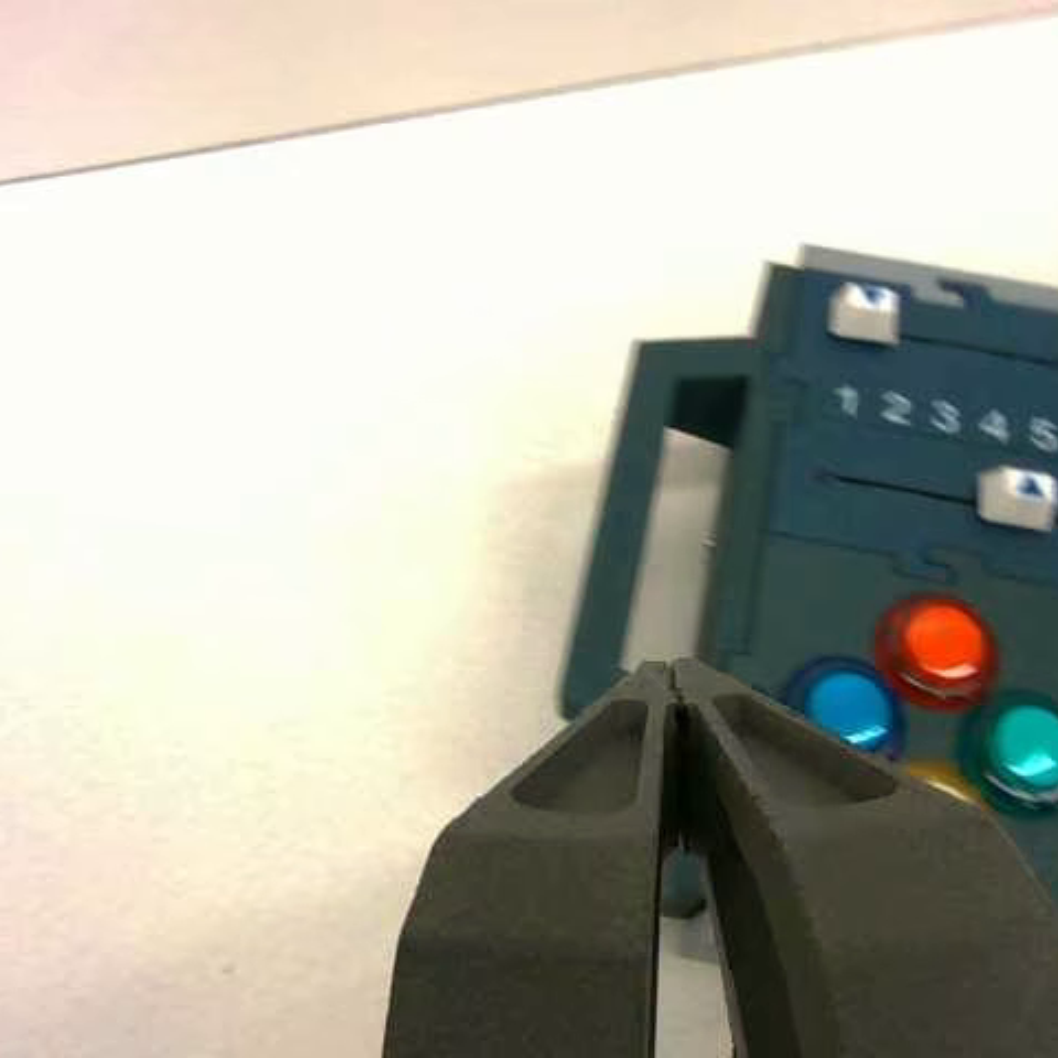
The distance from the camera to the red button at 937,662 is 24.8 centimeters.
The real-world width of the red button at 937,662 is close to 3.2 centimeters.
The camera's distance to the teal-green button at 1034,754 comes out to 23.8 centimeters.
The direct distance between the red button at 937,662 and the teal-green button at 1034,754 works out to 3.2 centimeters.
